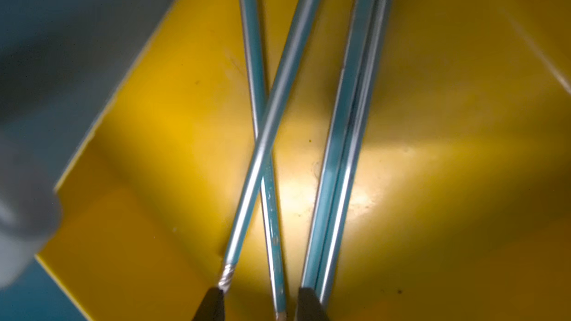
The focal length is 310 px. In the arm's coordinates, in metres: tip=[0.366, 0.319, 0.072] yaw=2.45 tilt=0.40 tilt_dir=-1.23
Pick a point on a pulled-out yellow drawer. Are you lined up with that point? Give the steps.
Pulled-out yellow drawer: at (482, 161)
Spot straight below the gripper: (305, 225)
Offset right in the image ≈ 0.065 m
Offset up in the image ≈ 0.037 m
Image right, in the arm's axes = (cos(yaw), sin(yaw)) = (cos(2.45), sin(2.45)) = (-0.770, 0.638)
Image up, in the arm's axes = (-sin(yaw), cos(yaw)) = (-0.638, -0.770)
Move = offset right × image right + offset up × image up = 0.065 × (-0.770, 0.638) + 0.037 × (-0.638, -0.770) = (-0.074, 0.013) m
New position = tip + move = (0.366, 0.319) + (-0.074, 0.013) = (0.292, 0.332) m
Length of the move = √((-0.074)² + 0.013²) = 0.075 m
Lined up (within 0.02 m)? 0.075 ≥ 0.02, so no
